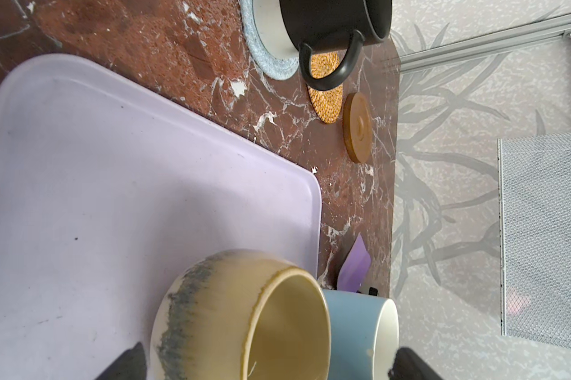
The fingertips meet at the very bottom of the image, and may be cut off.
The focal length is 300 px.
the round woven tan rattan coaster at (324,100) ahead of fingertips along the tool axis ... 0.350 m
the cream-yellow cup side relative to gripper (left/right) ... left
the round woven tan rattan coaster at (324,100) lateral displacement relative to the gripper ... right 0.081 m
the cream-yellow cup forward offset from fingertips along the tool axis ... 0.035 m
